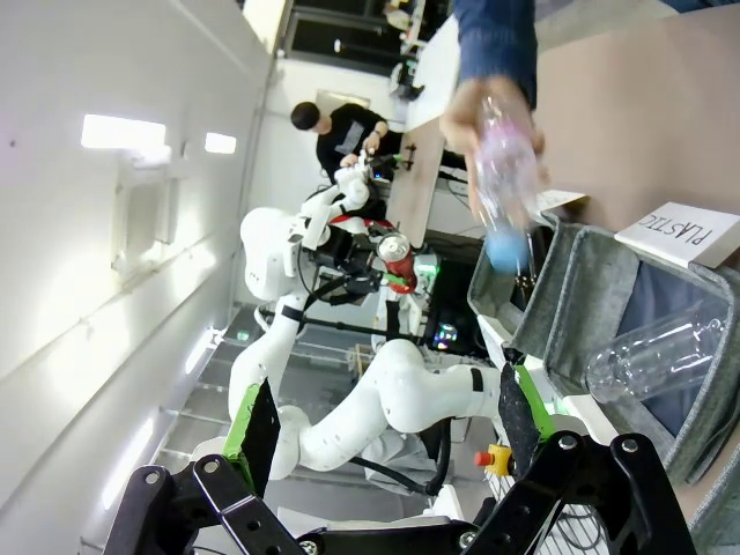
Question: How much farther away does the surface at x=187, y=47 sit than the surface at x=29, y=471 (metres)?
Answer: 1.26 metres

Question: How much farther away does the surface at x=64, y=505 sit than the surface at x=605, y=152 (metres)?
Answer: 1.15 metres

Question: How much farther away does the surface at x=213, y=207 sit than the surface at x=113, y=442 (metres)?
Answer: 1.68 metres

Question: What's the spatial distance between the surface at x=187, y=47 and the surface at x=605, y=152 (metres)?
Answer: 3.21 metres

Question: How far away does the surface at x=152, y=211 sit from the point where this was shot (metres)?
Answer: 2.79 metres

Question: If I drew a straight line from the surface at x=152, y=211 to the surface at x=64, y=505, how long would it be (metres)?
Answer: 2.11 metres

